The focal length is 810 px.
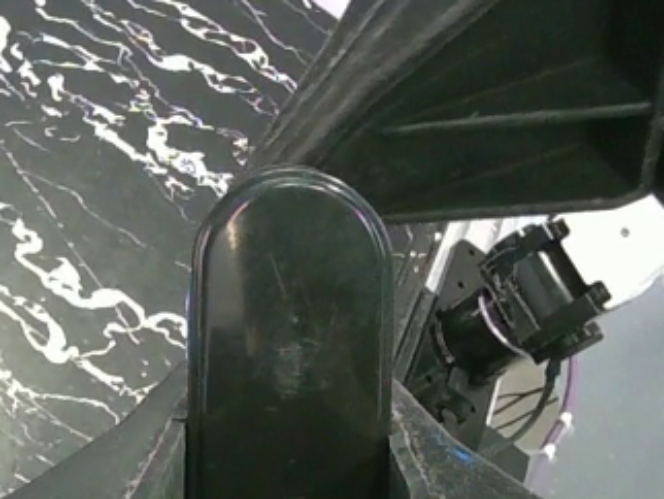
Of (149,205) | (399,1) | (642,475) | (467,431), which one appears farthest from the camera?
(642,475)

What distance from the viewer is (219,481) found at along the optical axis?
105 millimetres

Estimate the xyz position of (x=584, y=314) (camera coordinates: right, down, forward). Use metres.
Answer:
(0.156, 0.041, 0.506)

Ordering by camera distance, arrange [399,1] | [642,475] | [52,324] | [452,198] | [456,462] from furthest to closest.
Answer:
[642,475] → [52,324] → [452,198] → [399,1] → [456,462]

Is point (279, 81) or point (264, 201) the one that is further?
point (279, 81)

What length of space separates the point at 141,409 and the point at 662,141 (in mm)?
105

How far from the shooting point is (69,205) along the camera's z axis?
51.6 centimetres

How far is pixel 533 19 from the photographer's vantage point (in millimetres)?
142

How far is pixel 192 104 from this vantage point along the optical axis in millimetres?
617

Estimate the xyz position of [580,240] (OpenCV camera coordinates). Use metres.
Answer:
(0.154, -0.005, 0.508)

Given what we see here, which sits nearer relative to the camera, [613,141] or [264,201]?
[264,201]

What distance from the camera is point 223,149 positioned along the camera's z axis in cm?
61.1

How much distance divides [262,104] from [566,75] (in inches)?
20.56

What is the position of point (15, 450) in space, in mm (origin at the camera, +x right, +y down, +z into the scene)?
(-170, 108, 421)

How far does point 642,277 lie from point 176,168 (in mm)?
318

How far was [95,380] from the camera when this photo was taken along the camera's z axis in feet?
1.527

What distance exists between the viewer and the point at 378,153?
15.3 cm

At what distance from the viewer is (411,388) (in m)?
0.577

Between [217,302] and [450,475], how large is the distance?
0.123 feet

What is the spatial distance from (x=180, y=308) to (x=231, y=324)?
42.3cm

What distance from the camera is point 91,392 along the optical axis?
0.460 metres

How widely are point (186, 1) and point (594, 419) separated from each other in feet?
1.590

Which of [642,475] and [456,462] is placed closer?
[456,462]
